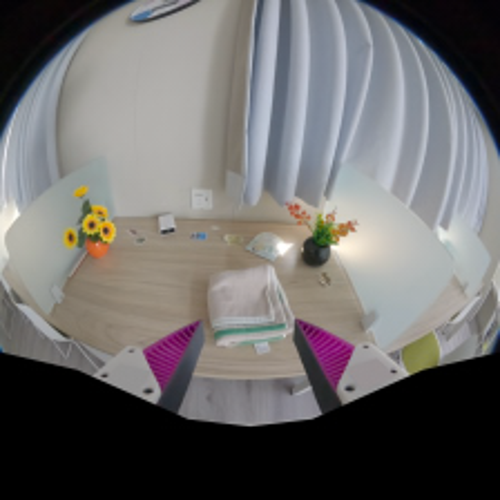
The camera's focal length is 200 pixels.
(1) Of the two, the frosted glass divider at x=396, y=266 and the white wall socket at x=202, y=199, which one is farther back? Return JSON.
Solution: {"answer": "white wall socket"}
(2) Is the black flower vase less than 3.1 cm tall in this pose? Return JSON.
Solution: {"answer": false}
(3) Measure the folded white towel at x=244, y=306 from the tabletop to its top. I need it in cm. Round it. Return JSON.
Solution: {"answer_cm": 7}
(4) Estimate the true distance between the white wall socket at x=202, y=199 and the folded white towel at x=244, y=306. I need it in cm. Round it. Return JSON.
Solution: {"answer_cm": 50}
